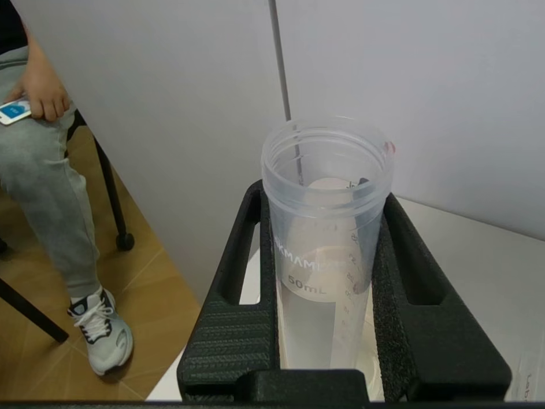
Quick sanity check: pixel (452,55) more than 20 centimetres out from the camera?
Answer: Yes.
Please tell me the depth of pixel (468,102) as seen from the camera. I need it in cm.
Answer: 25.0 centimetres.
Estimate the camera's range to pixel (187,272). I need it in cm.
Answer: 99.9 centimetres.
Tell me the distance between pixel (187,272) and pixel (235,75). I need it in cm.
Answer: 73.5 centimetres.
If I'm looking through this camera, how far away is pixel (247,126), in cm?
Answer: 40.2 centimetres.
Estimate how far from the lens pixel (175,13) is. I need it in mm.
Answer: 344 millimetres.
